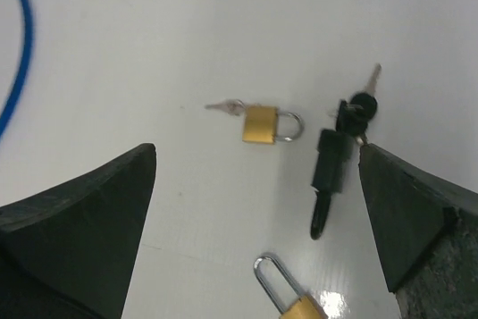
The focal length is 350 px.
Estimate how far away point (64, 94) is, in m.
0.443
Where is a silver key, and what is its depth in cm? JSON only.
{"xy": [233, 106], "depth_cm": 36.9}
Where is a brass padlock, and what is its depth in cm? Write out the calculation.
Pixel: (261, 120)
Edge pixels: (245, 123), (303, 128)
Size in pixels = sqrt((303 - 245)^2 + (128 - 123)^2) = 58 px
Physical size ≈ 5.7 cm
Depth = focal length * physical size / size in pixels = 350 * 5.7 / 58 = 34.4 cm
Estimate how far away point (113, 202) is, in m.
0.105
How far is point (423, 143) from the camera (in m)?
0.306
